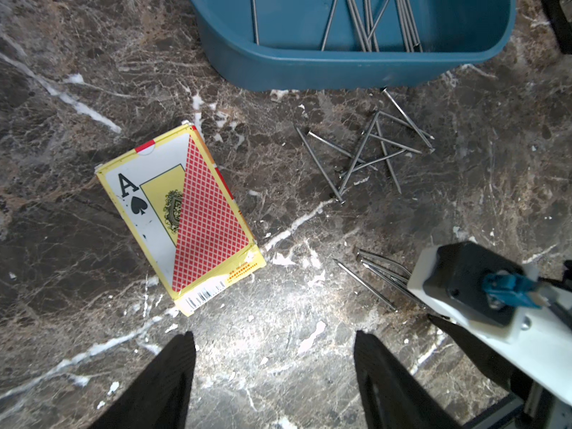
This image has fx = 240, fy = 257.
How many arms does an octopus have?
An octopus has eight arms.
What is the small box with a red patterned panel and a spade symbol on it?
A pack of playing cards
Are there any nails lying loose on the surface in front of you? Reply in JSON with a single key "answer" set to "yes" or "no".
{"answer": "yes"}
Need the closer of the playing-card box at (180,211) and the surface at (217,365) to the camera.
the playing-card box at (180,211)
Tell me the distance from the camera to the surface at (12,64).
14.4 cm
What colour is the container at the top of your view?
The container is blue.
